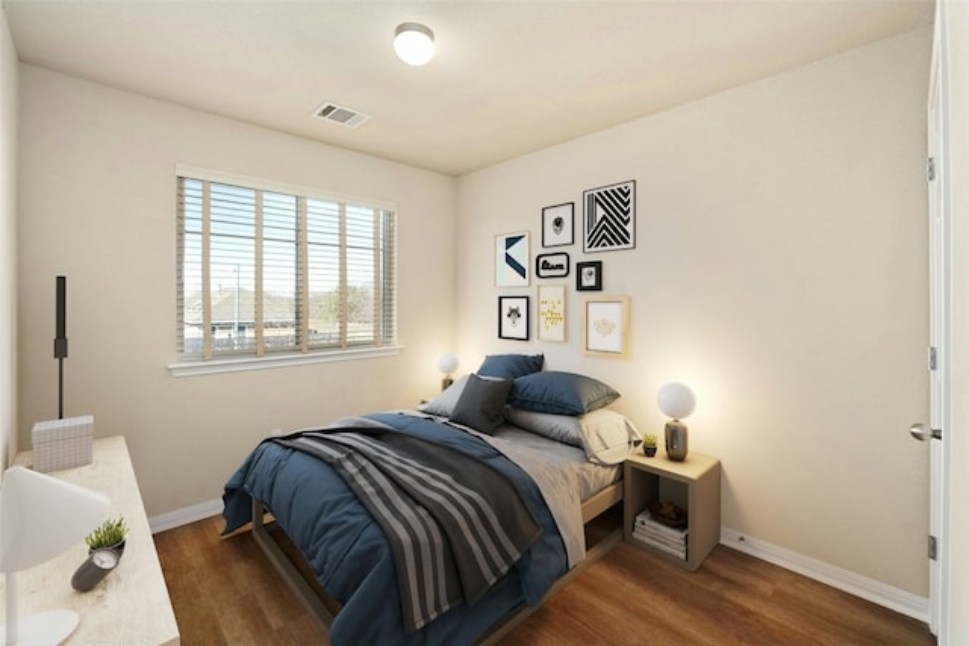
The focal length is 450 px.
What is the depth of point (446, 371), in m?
4.062
